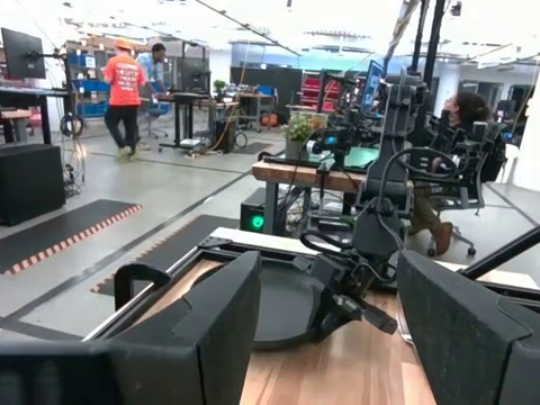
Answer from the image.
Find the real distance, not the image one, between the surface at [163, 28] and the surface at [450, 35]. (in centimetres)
406.2

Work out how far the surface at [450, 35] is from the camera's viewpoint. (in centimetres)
460.3

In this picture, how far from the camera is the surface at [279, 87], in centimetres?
551.9

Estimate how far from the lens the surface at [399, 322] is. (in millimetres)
606

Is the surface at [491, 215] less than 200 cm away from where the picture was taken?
No

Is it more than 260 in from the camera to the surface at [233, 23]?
No

